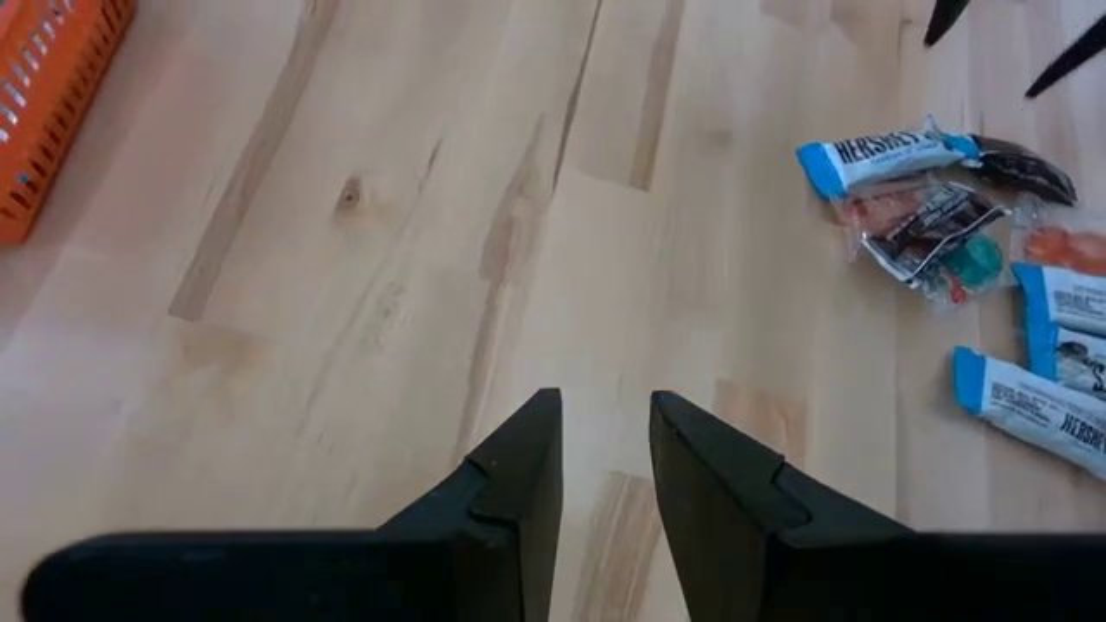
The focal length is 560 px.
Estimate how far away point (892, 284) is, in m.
0.272
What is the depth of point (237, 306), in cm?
21.5
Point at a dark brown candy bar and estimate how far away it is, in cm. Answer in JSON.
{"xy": [1015, 170], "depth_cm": 29.2}
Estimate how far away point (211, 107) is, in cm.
23.7
